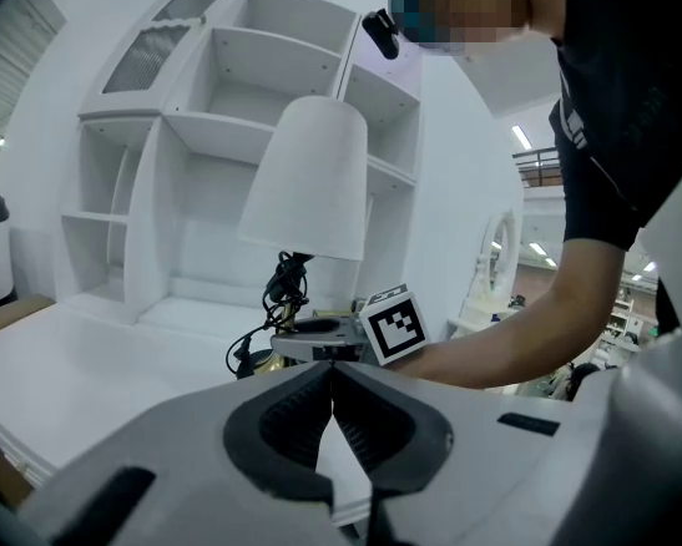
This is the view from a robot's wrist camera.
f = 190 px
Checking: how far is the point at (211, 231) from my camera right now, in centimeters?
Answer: 52 centimeters
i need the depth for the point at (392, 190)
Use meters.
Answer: 0.56 meters
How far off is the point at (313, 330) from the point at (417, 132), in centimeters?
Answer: 63 centimeters
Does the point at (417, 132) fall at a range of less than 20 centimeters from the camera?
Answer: No
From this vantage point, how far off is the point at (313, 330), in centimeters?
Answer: 26 centimeters
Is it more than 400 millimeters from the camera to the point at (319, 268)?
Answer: Yes
